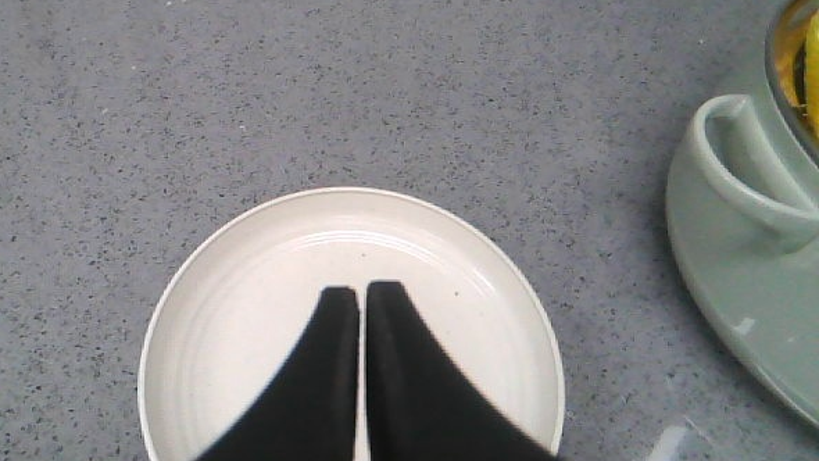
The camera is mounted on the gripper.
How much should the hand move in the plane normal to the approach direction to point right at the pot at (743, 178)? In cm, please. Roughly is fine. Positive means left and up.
[-17, -5]
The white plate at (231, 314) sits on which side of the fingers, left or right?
left
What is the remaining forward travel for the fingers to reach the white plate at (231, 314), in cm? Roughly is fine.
19
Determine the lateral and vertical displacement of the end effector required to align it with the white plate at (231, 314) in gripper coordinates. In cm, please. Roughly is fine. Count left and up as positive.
[6, -13]
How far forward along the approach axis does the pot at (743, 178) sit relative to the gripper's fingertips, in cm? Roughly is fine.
18
